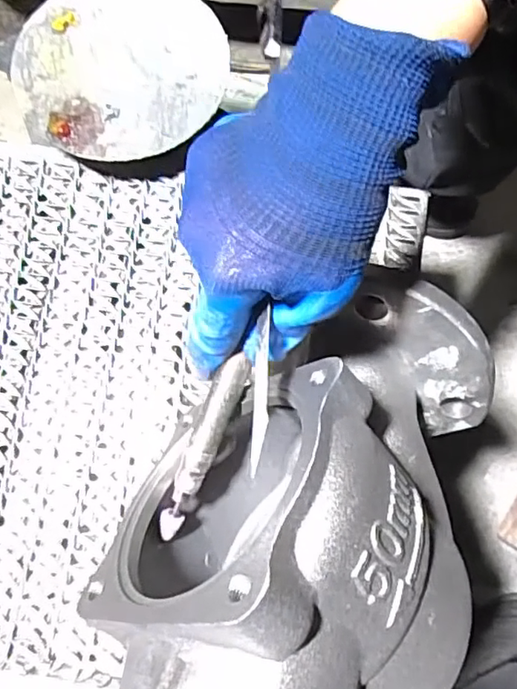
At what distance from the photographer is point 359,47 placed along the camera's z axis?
19.5 centimetres

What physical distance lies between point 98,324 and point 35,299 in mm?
55

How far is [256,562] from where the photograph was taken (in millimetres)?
202

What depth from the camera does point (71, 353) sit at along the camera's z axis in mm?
452

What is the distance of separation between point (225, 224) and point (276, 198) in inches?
0.96

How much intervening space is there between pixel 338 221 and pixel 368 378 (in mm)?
120

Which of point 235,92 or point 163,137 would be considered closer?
point 163,137

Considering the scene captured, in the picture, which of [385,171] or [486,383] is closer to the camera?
[385,171]

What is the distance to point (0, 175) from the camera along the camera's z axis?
48.1 cm

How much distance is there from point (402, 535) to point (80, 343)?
0.997ft

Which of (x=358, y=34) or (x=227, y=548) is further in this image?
(x=227, y=548)

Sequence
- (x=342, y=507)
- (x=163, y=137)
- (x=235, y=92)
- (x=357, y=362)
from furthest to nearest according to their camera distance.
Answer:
(x=235, y=92)
(x=163, y=137)
(x=357, y=362)
(x=342, y=507)

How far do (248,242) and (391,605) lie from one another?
15.2cm

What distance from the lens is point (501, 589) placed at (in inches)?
23.47

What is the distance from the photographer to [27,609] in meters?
0.416

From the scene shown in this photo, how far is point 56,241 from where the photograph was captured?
472 mm

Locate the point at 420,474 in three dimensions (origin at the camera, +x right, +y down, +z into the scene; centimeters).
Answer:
(8.3, 6.6, 29.4)

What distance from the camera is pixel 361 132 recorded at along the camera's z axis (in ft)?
0.672

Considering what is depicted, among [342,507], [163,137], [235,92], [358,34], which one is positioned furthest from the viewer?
[235,92]

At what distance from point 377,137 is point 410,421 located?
16.4 cm

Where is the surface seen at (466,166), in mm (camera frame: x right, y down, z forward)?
(184, -157, 499)

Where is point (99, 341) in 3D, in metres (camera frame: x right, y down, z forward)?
(-0.122, -0.003, 0.453)

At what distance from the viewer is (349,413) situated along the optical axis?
24.9cm
